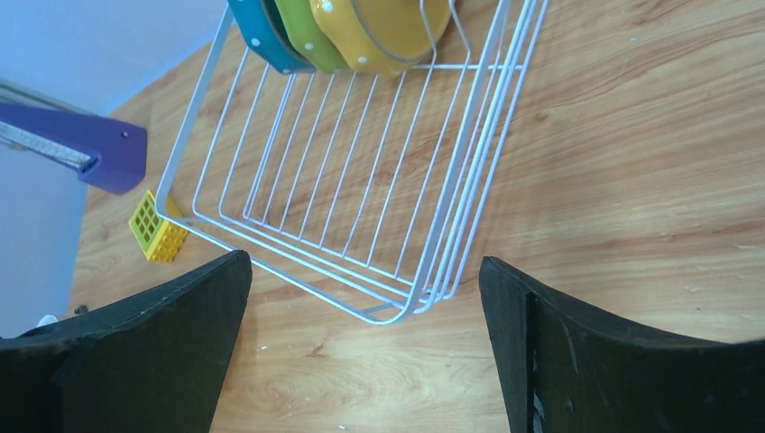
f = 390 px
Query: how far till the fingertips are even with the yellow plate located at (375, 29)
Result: about 19.9 cm
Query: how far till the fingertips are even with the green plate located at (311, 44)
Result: about 21.6 cm
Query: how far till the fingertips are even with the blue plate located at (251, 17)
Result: about 23.9 cm
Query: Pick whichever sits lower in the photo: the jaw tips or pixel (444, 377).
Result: pixel (444, 377)
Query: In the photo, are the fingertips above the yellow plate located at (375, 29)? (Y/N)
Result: N
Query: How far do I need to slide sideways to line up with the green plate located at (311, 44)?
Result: left 4.8 cm
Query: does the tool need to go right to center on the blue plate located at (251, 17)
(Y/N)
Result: N
